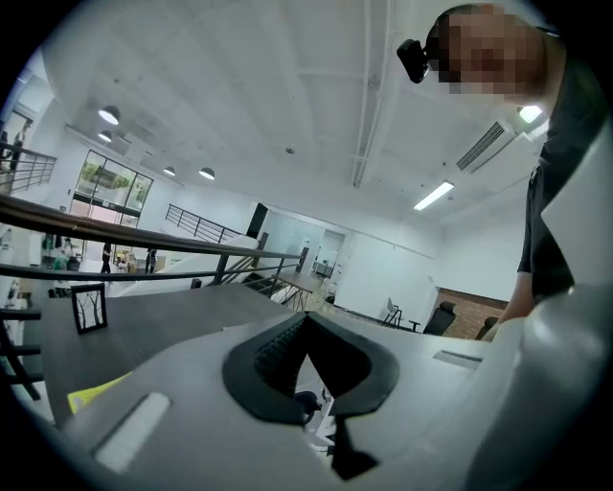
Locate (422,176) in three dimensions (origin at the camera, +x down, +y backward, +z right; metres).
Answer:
(-1.397, -2.423, 2.470)

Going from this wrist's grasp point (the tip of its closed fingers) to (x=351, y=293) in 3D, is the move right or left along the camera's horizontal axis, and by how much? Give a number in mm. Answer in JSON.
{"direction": "right", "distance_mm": 1240}

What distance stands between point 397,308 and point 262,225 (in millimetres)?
5304

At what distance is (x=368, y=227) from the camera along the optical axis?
147.91 inches

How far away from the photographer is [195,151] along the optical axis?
390.5cm

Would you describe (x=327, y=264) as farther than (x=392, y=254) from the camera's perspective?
Yes

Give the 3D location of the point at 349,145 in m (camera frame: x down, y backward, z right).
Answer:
(-2.049, -2.640, 0.896)

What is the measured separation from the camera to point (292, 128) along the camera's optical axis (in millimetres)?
2652

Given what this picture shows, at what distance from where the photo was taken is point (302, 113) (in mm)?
2173

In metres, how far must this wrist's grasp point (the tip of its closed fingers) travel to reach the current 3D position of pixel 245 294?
1.034

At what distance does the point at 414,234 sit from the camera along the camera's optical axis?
11.312 ft

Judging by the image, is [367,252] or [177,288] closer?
[177,288]

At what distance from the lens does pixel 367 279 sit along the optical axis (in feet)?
12.071

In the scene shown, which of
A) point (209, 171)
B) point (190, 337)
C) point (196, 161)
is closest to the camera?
point (190, 337)

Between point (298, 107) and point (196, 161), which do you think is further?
point (196, 161)

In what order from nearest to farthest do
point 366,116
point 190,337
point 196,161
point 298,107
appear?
point 190,337
point 366,116
point 298,107
point 196,161

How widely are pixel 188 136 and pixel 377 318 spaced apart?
775.5 cm

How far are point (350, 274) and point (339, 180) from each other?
2.711m

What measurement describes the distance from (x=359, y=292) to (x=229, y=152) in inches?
245.74

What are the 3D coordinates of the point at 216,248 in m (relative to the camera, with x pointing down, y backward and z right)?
(0.045, -0.960, -0.655)

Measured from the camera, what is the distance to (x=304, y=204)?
164.79 inches

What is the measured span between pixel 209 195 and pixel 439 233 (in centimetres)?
809.7

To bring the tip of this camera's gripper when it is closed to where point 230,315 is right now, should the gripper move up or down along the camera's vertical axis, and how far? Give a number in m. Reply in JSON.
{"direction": "down", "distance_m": 0.331}

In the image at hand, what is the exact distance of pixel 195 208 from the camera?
17.107ft

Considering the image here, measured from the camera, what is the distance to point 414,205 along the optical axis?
2.674 metres

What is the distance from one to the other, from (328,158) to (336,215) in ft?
5.011

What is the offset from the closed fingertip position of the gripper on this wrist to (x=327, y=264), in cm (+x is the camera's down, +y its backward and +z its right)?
(90.8, -625.7, 91.5)
